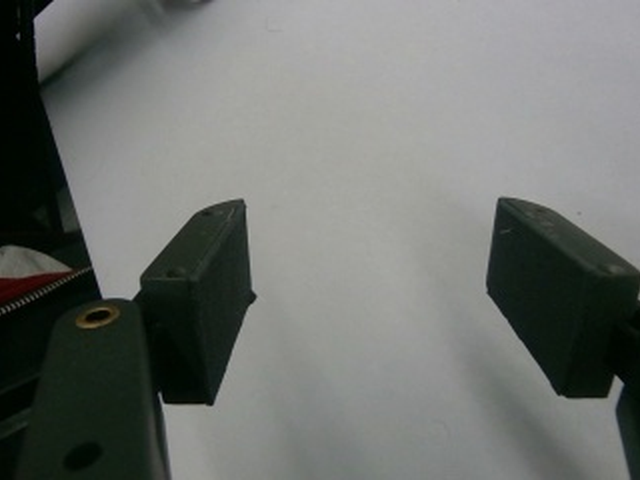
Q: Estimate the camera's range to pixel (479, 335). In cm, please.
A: 14.7 cm
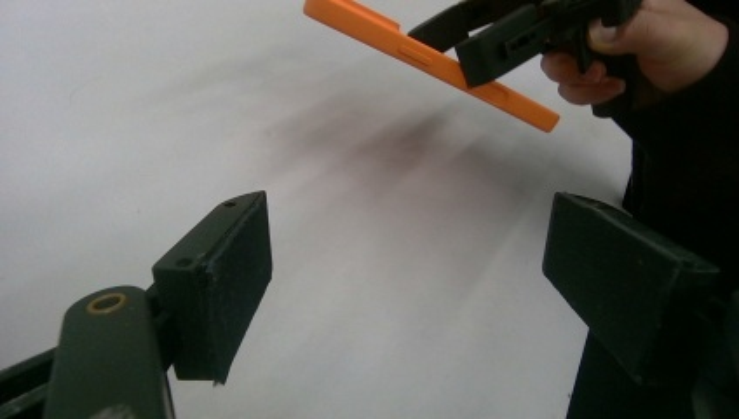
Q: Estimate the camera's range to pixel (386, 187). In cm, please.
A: 26.6 cm
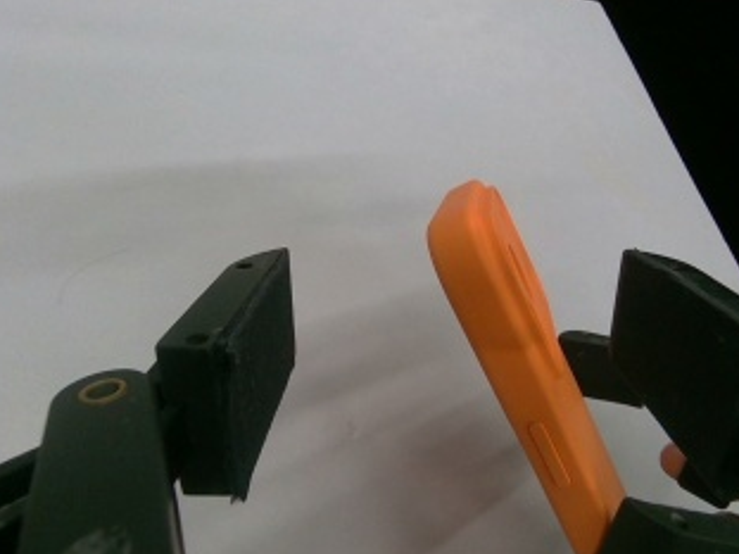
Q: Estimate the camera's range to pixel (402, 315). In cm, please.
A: 23.4 cm
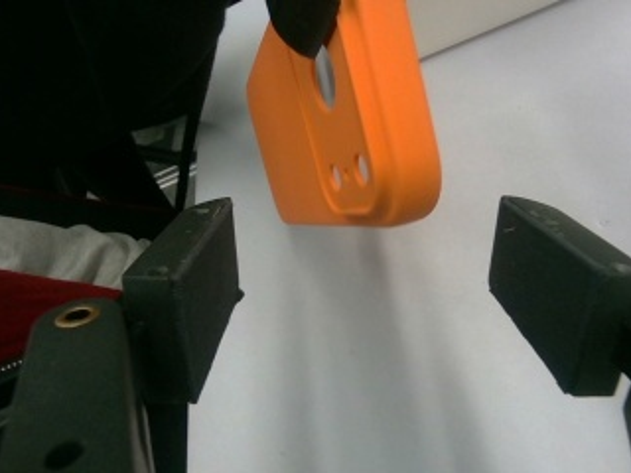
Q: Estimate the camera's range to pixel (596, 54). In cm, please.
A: 26.4 cm
